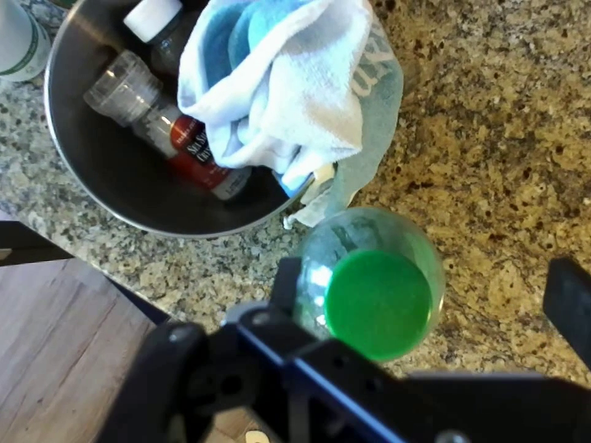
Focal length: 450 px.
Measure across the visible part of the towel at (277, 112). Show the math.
Real size: about 14.6 cm
Endpoints: (183, 112), (397, 112)
Size in the image = 397 - 183 = 214 px
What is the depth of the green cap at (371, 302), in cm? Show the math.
Real size: about 3.9 cm
Endpoints: (327, 288), (428, 320)
Size in the image = sqrt((428 - 327)^2 + (320 - 288)^2) = 106 px
Distance from the camera = focal length * real size / size in the image = 450 * 3.9 / 106 = 16.6 cm
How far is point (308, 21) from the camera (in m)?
0.25
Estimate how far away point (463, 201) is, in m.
0.43
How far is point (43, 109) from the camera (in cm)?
42.2
